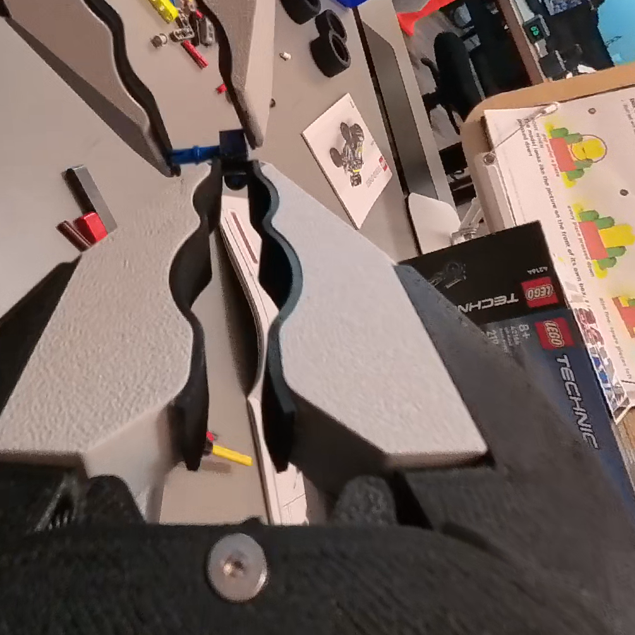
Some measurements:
**Which has more distance from the camera: the surface at [122, 264] or the surface at [219, 270]?**
The surface at [219, 270]

**How far is the surface at [122, 264] located from the surface at [620, 359]?**
498mm

**How far away from the viewer does the surface at [179, 105] sit?**
306mm

